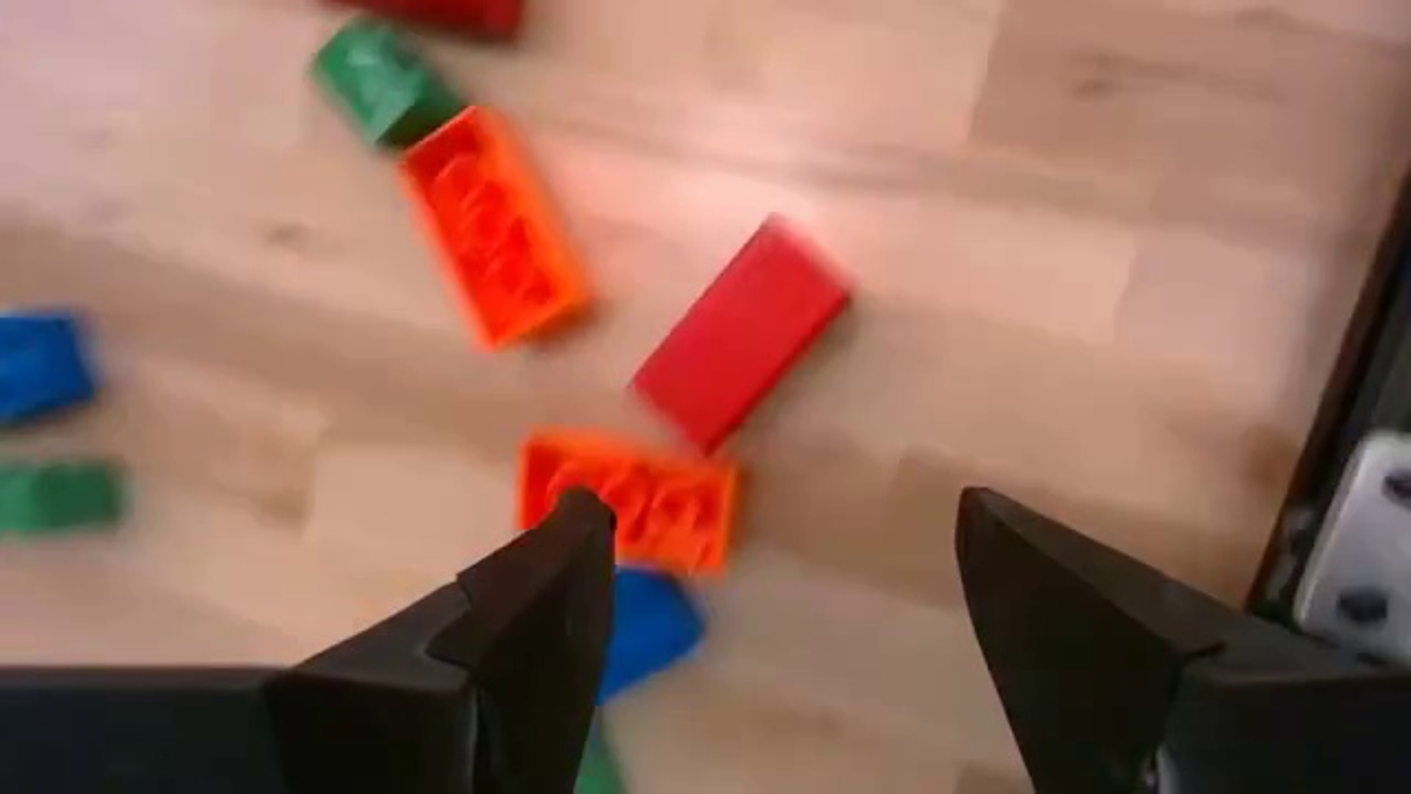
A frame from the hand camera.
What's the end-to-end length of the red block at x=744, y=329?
58mm
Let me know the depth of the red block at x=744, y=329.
189mm
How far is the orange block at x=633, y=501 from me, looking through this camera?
209mm
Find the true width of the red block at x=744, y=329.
31mm
